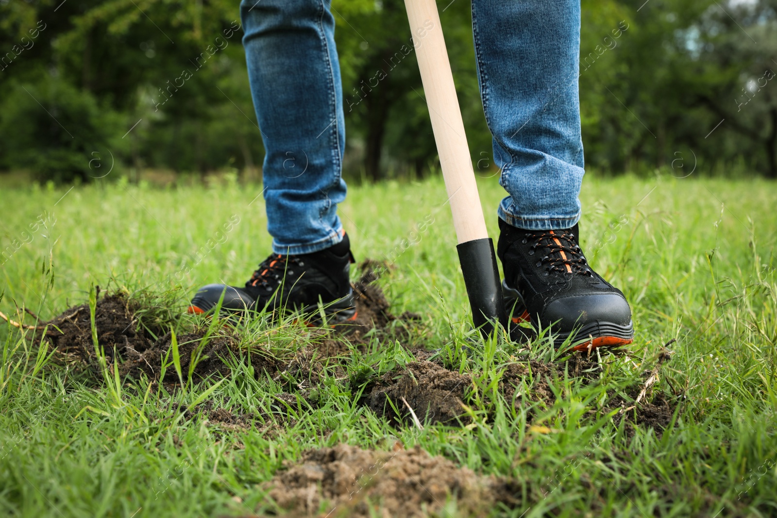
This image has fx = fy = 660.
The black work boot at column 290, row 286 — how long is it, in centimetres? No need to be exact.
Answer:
29
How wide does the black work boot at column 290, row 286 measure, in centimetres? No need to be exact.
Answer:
10
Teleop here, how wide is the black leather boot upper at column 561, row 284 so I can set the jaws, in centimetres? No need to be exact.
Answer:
12
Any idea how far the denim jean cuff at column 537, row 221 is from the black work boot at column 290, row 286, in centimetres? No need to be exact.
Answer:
46
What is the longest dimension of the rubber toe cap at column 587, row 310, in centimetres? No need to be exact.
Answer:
12
